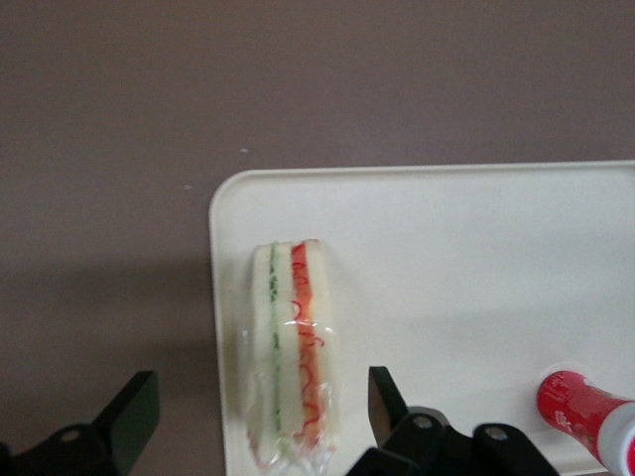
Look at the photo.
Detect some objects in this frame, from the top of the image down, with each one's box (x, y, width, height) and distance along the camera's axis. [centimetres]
- white tray: [210, 162, 425, 314]; 30.7 cm
- wrapped sandwich: [245, 240, 94, 235]; 21.7 cm
- red bottle: [537, 371, 98, 105]; 25.9 cm

